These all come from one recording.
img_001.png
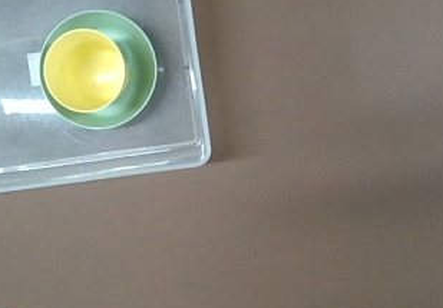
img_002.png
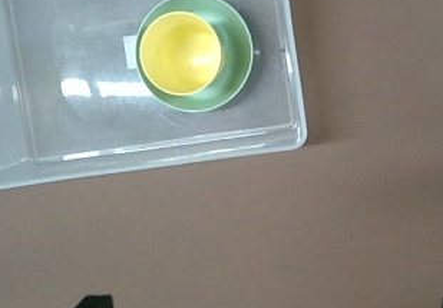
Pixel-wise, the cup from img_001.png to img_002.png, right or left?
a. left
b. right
b
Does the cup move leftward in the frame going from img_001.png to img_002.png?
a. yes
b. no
b
